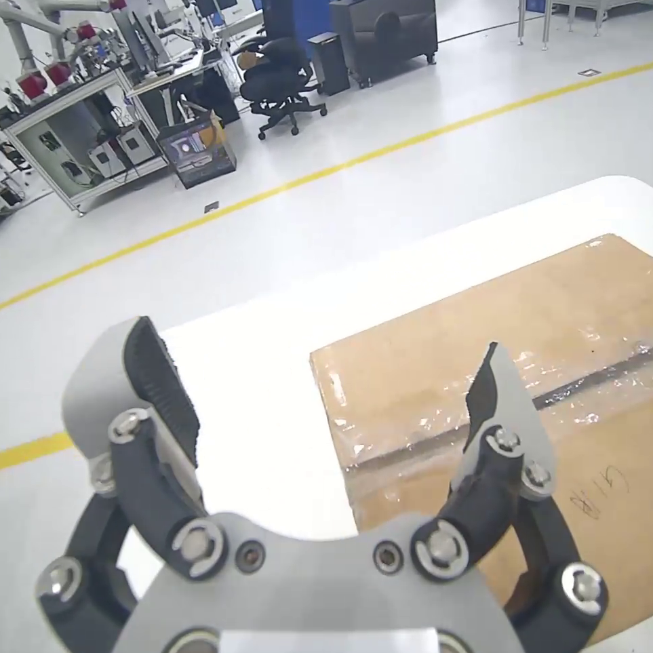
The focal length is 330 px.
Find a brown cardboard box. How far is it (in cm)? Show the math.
Pixel: (578, 401)
Opposite edges: (500, 277), (637, 622)
Apparent span = sqrt((637 - 500)^2 + (622 - 277)^2) = 371 px
True span: about 25.1 cm
Depth = focal length * true span / apparent span = 330 * 25.1 / 371 = 22.3 cm
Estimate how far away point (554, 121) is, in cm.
185.0
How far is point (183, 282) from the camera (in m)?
1.843
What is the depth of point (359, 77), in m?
2.974
